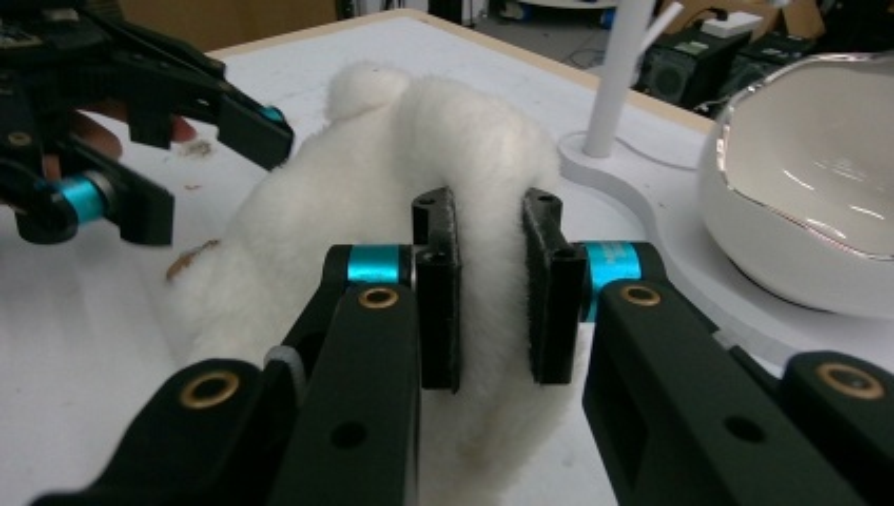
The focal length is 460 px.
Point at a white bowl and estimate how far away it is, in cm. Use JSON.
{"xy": [795, 173], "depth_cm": 24.7}
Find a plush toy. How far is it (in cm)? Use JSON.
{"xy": [367, 169], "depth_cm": 13.8}
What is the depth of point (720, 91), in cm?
151.8
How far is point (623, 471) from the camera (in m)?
0.072
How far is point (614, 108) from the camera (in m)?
0.311
